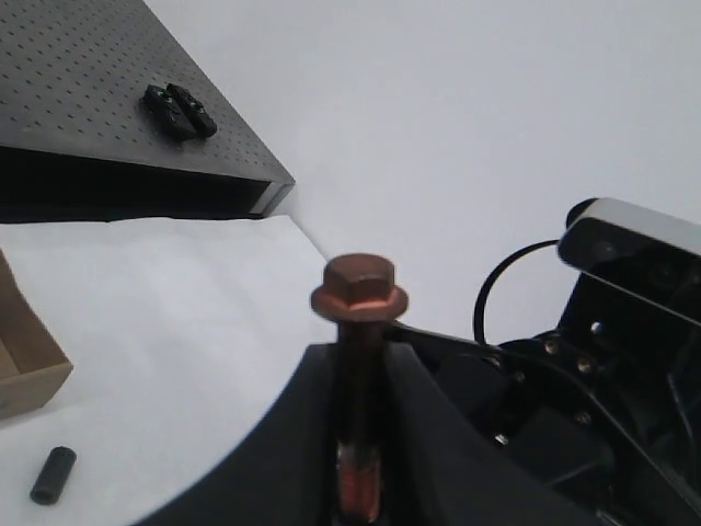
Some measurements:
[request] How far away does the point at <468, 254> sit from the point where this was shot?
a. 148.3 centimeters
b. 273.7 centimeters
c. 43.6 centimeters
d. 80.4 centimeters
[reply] d
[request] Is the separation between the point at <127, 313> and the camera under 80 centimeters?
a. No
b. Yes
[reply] b
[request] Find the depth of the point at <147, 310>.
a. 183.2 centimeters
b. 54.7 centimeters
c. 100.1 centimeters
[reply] b
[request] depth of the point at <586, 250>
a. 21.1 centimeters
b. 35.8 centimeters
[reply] a
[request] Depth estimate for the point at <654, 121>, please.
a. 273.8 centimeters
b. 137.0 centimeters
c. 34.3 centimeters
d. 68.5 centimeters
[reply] d
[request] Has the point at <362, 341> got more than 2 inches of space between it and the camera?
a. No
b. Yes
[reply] b
